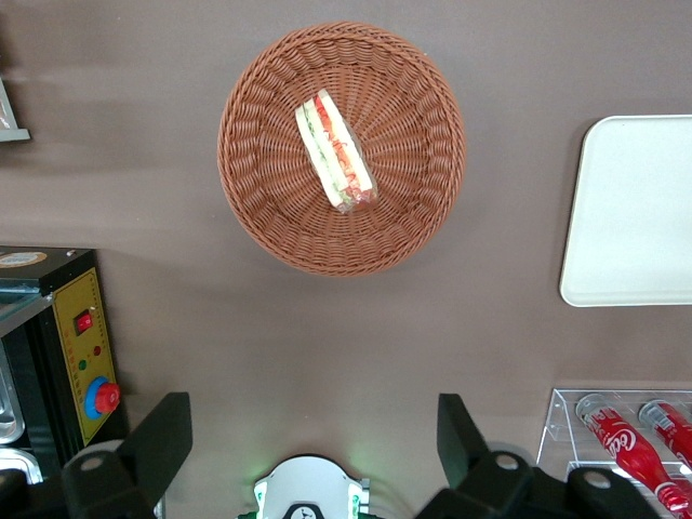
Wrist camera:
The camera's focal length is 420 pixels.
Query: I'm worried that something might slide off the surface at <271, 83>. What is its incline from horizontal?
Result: 62 degrees
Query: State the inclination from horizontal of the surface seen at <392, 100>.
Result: 5 degrees
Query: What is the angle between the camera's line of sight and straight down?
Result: 19 degrees
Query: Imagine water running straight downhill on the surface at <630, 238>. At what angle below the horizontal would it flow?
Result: 0 degrees
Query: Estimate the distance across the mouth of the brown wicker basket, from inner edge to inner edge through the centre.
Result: 0.271 m
